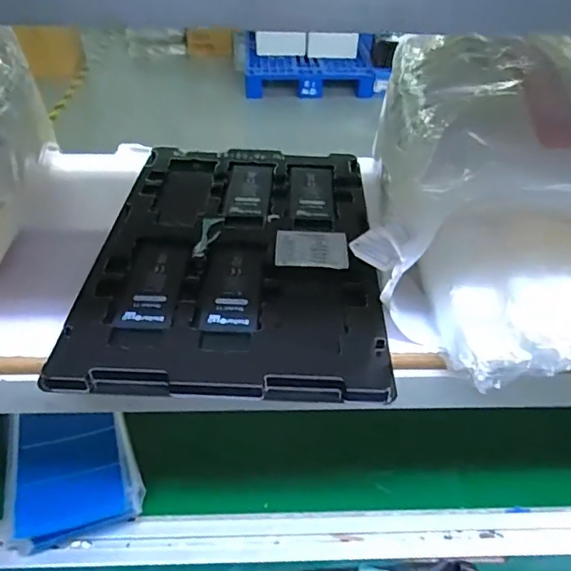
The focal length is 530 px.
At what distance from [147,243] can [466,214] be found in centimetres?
25.8

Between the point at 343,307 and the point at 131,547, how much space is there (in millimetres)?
314

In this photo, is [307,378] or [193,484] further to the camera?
[193,484]

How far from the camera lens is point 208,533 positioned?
50.8 cm

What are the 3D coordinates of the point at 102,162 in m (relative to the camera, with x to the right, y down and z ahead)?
(-0.230, -0.155, 0.662)

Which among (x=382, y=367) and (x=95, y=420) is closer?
(x=382, y=367)

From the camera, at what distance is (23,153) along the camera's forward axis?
437mm

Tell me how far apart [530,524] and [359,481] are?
0.562 feet

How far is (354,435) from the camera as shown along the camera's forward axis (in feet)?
1.914

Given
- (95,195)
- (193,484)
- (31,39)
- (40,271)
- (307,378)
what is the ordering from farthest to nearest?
1. (31,39)
2. (193,484)
3. (95,195)
4. (40,271)
5. (307,378)

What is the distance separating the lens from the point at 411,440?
1.880 ft

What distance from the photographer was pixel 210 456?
566mm

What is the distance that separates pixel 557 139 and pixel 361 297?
16.8cm

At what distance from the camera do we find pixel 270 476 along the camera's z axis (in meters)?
0.574

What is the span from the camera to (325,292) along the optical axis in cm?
40.5

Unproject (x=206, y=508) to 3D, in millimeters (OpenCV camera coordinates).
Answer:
(-83, 235, 555)

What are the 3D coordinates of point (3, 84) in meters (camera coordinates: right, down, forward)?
(-0.225, -0.161, 0.422)

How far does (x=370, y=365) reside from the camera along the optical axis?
35.7 cm

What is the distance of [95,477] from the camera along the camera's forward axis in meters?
0.494

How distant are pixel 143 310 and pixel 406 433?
333 millimetres

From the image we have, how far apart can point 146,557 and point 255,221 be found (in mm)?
328

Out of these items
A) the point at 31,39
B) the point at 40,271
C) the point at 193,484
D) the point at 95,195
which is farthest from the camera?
the point at 31,39

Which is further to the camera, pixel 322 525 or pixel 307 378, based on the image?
pixel 322 525
